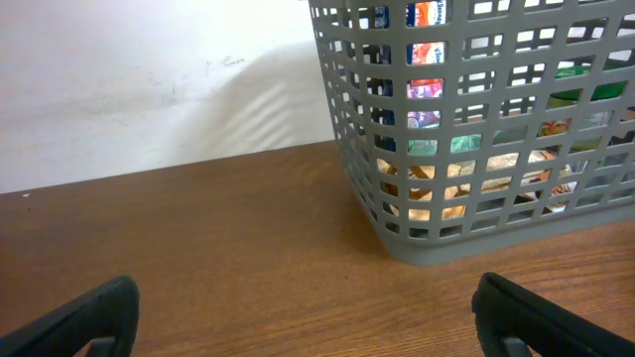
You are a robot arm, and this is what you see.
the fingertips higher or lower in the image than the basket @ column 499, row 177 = lower
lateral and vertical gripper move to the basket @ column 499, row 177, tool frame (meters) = right: 0.15, down: 0.04
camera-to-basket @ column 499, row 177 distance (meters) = 0.26
